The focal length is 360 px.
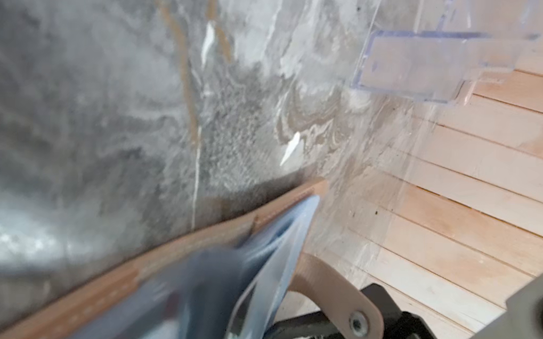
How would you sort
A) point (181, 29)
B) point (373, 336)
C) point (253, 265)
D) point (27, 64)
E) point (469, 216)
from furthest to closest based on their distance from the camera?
1. point (469, 216)
2. point (373, 336)
3. point (253, 265)
4. point (181, 29)
5. point (27, 64)

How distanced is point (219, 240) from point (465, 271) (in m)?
0.754

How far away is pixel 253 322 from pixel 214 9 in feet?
0.366

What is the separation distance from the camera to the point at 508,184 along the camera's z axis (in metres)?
0.694

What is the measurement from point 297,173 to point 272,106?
0.043 metres

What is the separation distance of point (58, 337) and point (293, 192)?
3.41 inches

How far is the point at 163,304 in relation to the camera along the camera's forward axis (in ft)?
0.275

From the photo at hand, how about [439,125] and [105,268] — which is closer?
[105,268]

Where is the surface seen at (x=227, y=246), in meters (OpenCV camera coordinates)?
(-0.013, 0.020, 0.101)

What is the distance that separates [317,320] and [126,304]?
123 millimetres

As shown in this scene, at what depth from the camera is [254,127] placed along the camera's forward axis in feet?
0.320

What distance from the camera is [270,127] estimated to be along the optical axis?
0.107 meters

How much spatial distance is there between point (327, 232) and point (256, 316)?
98mm

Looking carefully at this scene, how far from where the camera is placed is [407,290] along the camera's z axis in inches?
30.39

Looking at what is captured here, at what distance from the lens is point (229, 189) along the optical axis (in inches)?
3.91

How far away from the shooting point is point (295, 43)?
100 millimetres

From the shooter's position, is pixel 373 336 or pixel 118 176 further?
pixel 373 336

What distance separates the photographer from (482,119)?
2.309 ft

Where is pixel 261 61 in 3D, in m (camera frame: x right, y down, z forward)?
(-0.003, -0.025, 0.089)

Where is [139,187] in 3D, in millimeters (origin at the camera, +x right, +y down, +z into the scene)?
(-26, 3, 67)

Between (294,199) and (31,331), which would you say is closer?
(31,331)

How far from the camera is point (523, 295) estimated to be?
147 millimetres

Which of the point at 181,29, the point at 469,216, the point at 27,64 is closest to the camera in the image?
the point at 27,64
